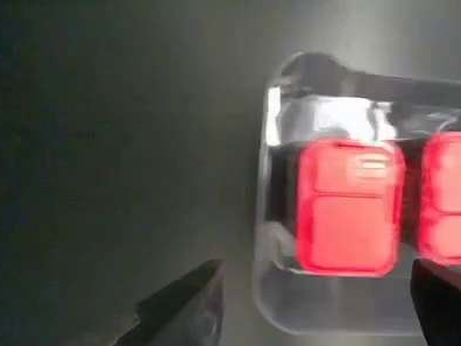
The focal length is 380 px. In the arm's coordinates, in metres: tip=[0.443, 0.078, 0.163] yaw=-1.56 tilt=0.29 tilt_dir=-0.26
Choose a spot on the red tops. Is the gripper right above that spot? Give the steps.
Red tops: at (346, 210)
Spot straight below the gripper: (298, 239)
Gap right in the picture ≈ 0.023 m
Gap up in the picture ≈ 0.014 m
Picture right, in the arm's axes = (cos(yaw), sin(yaw)) = (cos(-1.56), sin(-1.56)) = (0.011, -1.000)
Picture up, in the arm's axes = (-sin(yaw), cos(yaw)) = (1.000, 0.011)
Move = gap right × picture right + gap up × picture up = 0.023 × (0.011, -1.000) + 0.014 × (1.000, 0.011) = (0.014, -0.023) m
New position = tip + move = (0.443, 0.078) + (0.014, -0.023) = (0.457, 0.055) m
Length of the move = √(0.014² + (-0.023)²) = 0.027 m
Lined up (within 0.02 m)? 0.027 ≥ 0.02, so no
